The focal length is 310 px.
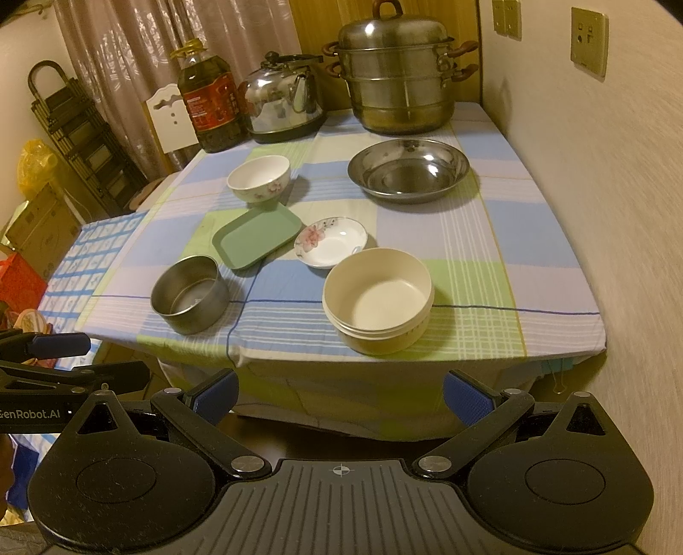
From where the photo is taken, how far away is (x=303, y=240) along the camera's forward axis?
464mm

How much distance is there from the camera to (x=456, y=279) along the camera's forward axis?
0.384m

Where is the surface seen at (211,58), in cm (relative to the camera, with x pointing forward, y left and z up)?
(64.1, 34.8, 64.7)

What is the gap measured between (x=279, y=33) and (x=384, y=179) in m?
1.503

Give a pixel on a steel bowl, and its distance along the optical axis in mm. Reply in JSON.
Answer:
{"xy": [190, 294], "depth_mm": 459}

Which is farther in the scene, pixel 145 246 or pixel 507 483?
pixel 145 246

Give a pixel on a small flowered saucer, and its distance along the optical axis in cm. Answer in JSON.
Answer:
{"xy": [331, 242], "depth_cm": 47.1}

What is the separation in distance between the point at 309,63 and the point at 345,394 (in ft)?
2.648

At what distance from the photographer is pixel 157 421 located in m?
0.074

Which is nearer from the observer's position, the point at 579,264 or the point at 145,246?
the point at 579,264

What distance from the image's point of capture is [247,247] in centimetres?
50.7

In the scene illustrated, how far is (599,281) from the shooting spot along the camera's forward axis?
0.315 m

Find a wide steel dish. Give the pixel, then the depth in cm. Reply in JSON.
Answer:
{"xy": [408, 170], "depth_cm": 55.7}

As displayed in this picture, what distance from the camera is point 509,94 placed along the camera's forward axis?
21.50 inches

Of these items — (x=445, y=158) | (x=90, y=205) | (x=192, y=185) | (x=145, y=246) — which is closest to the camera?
(x=445, y=158)

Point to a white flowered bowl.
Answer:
(259, 178)

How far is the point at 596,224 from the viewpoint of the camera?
31.0 centimetres

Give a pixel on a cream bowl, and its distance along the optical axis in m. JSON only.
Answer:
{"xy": [378, 299], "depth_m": 0.385}

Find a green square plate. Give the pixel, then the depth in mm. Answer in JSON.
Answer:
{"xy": [255, 236], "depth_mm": 522}

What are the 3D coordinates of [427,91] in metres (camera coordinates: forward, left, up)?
(0.571, -0.190, 0.442)

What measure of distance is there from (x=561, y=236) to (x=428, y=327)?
27.1cm

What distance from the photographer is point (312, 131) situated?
30.40 inches

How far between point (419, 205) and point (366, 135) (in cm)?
32.9
